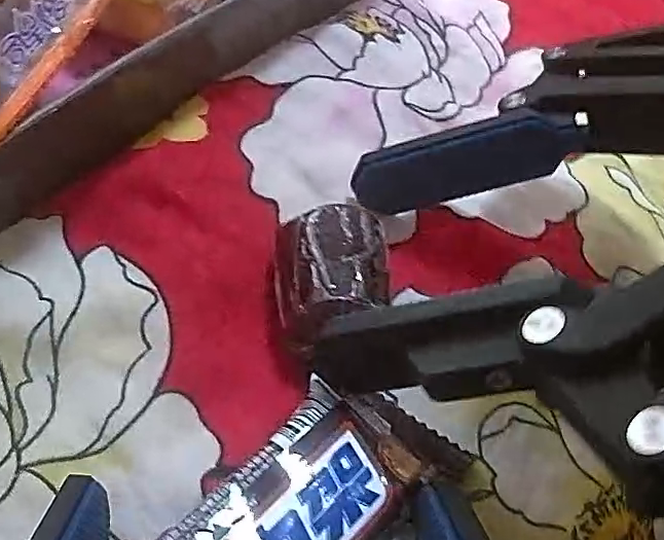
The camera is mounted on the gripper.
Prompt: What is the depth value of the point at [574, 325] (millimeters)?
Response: approximately 97 millimeters

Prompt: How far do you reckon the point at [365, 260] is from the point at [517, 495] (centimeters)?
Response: approximately 6.4 centimeters

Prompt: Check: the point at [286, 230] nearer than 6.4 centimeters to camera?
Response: no

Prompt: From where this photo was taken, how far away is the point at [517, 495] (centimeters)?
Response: approximately 13.6 centimeters

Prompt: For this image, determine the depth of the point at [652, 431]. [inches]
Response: approximately 3.1 inches

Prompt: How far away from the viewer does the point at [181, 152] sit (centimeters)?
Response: approximately 16.2 centimeters

